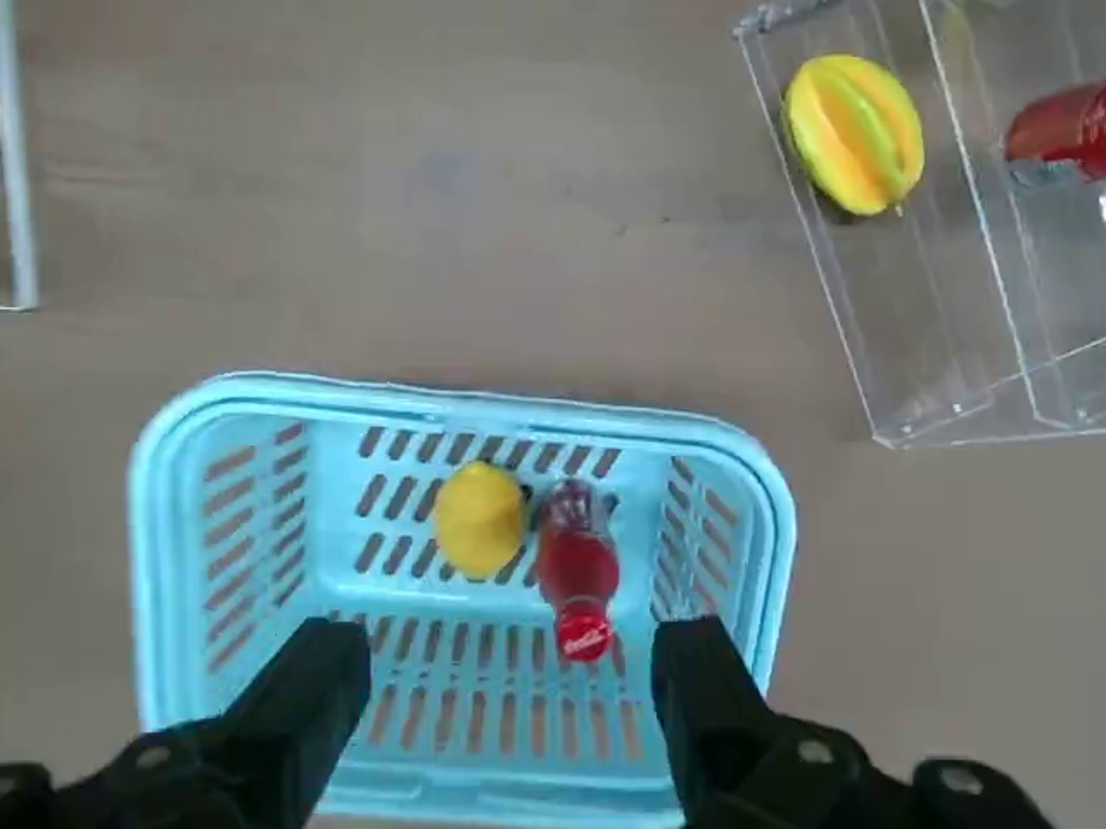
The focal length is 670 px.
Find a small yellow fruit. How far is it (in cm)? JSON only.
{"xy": [481, 518], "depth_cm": 44.9}
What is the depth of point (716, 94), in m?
0.449
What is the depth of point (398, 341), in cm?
48.1
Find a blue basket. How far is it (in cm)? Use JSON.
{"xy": [156, 518], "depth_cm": 31.9}
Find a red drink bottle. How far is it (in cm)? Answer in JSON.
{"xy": [576, 572], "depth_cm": 37.1}
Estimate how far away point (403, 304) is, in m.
0.476
